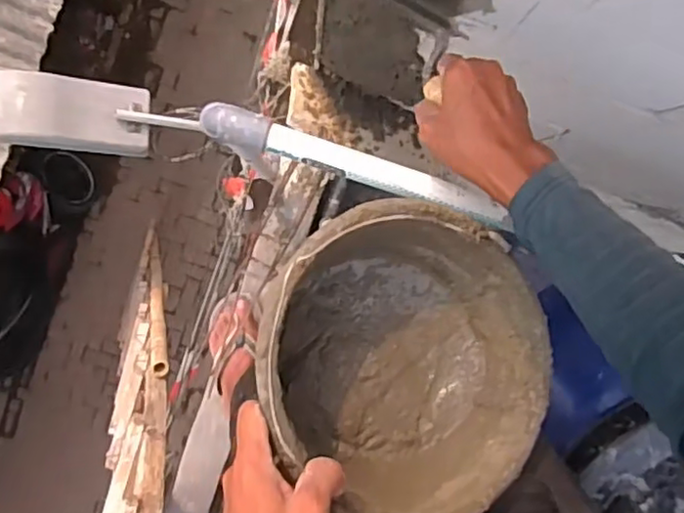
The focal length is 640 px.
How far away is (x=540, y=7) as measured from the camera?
0.574 m

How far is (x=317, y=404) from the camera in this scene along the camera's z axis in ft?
1.864

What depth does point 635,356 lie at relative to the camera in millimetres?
429

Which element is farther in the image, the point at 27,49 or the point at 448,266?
the point at 27,49

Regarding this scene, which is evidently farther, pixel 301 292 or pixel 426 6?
pixel 426 6

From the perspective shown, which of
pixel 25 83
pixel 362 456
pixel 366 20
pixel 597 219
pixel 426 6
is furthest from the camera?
pixel 25 83

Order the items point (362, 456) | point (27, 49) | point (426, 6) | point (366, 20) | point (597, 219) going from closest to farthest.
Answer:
point (597, 219), point (362, 456), point (426, 6), point (366, 20), point (27, 49)

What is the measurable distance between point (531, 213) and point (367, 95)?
0.757 metres

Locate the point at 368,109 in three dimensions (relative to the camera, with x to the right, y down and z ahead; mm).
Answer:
(49, -264, 1155)

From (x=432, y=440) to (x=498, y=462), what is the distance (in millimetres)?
68

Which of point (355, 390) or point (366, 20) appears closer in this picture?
point (355, 390)

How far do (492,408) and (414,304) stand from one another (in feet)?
0.380

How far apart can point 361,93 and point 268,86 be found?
331mm

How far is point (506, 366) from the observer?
22.29 inches

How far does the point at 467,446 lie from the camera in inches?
22.07

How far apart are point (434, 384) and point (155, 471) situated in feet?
3.111

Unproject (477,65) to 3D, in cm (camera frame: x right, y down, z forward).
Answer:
(10.5, -14.8, 50.0)

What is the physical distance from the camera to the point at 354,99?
115.5 centimetres

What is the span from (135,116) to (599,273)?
3.576 feet

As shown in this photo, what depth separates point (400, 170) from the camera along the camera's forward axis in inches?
23.11

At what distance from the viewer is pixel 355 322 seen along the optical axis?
0.589m

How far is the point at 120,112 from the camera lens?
1283 mm

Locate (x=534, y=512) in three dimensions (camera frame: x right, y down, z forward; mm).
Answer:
(169, 224, 559)
